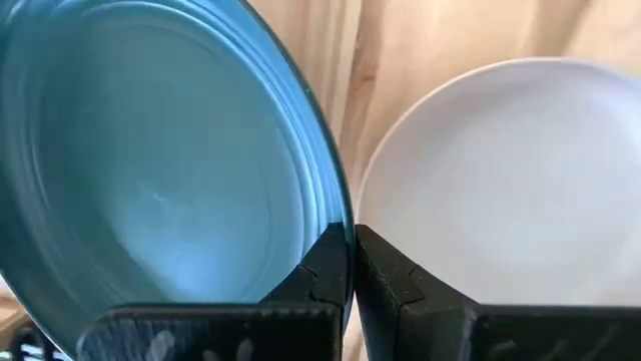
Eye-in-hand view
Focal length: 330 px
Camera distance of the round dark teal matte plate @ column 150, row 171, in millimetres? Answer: 152
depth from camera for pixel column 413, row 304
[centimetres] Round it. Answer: 6
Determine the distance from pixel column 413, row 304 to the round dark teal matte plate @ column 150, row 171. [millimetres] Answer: 137
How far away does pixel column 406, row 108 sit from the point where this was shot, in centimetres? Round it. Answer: 20
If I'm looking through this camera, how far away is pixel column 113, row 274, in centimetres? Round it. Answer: 17
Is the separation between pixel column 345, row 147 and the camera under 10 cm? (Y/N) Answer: N
